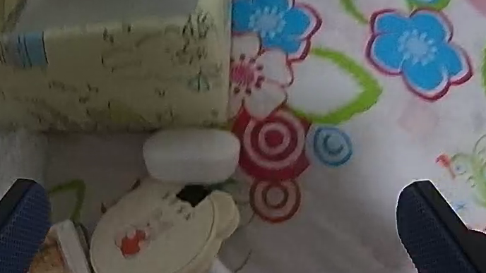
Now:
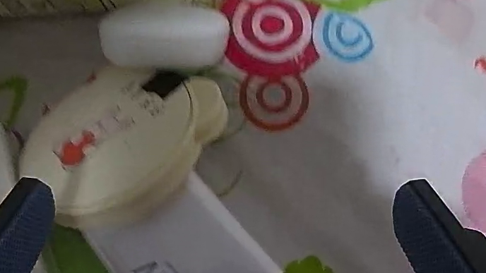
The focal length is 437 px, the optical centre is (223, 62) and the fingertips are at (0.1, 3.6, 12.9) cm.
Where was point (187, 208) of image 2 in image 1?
out of view
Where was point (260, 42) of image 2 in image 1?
[264, 154]
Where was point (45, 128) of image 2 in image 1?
[105, 224]
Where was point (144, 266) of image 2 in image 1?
out of view
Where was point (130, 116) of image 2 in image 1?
[169, 219]
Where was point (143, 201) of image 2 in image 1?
out of view
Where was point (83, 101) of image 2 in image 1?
[133, 205]
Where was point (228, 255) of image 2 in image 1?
out of view
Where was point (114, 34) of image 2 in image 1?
[155, 157]
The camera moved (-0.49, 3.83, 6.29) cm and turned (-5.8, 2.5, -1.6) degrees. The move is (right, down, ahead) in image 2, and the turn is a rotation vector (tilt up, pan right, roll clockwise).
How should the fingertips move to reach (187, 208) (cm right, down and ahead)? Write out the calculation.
Same point in image 1: out of view, so can't triangulate
Depth ≈ 13.8 cm
Right of the camera ≈ -1.2 cm
Down from the camera ≈ 4.8 cm
Offset = (right, down, depth) - fingertips = (-1.2, 4.8, 13.8) - (0.1, 3.6, 12.9) = (-1.3, 1.2, 0.9) cm
Between the fingers? maybe
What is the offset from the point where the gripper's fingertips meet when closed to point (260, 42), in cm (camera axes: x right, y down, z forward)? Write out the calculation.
Same point in image 1: (264, 154)
Lens distortion: small
Without the rotation = (264, 154) rotated by (5.8, -2.5, 1.6) degrees = (242, 109)
Disparity in y = 109 - 42 = 67 px
Pixels from centre = 109 - 62 = 47 px
Depth = (focal length · move down - pixels from centre · move ahead) / disparity = (437 · 3.83 - 47 · 6.29) / 67 = (1673.71 - 295.63) / 67 = 1378.08 / 67 = 20.6 cm
Right of the camera = (x - centre x) · depth / focal length = (260 - 223) · 20.6 / 437 = 1.7 cm
Down from the camera = (y - centre y) · depth / focal length = (42 - 62) · 20.6 / 437 = -0.9 cm
Offset = (right, down, depth) - fingertips = (1.7, -0.9, 20.6) - (0.1, 3.6, 12.9) = (1.6, -4.5, 7.7) cm
Between the fingers? no
